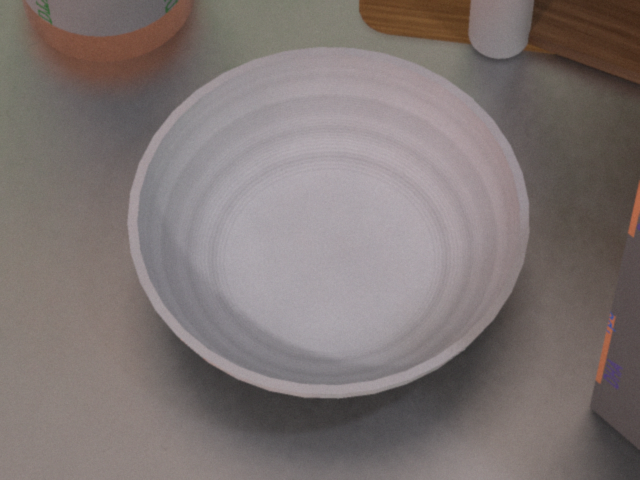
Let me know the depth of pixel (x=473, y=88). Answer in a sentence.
Along the camera's viewing axis, pixel (x=473, y=88) is 72.6 cm out.
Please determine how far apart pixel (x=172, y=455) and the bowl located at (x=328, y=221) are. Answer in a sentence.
The bowl located at (x=328, y=221) lies at a distance from pixel (x=172, y=455) of about 9.3 cm.
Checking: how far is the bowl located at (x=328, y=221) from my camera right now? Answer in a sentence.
In this image, the depth of the bowl located at (x=328, y=221) is roughly 69.7 cm.
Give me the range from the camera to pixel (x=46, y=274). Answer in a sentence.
The distance from the camera to pixel (x=46, y=274) is 69.3 cm.
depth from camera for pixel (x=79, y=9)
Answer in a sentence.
The photo places pixel (x=79, y=9) at a depth of 70.8 cm.
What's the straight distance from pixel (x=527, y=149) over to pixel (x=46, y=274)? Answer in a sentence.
Measured in 3D, the distance from pixel (x=527, y=149) to pixel (x=46, y=274) is 16.3 cm.
